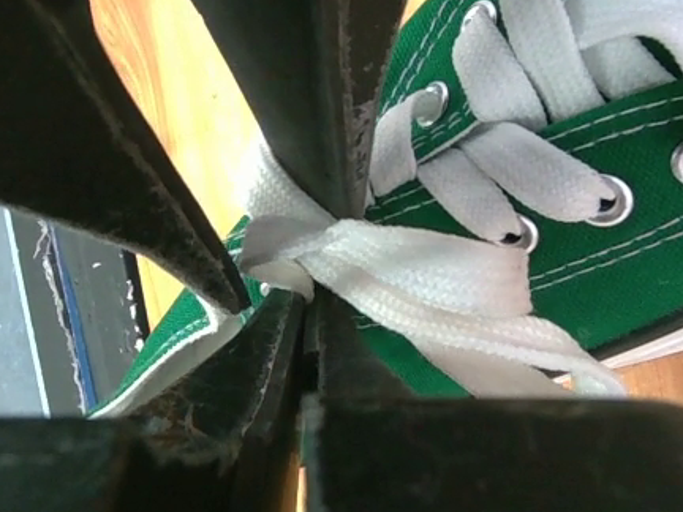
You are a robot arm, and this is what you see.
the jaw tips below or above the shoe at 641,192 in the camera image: below
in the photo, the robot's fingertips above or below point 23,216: below
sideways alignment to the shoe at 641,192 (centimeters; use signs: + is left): -5.6
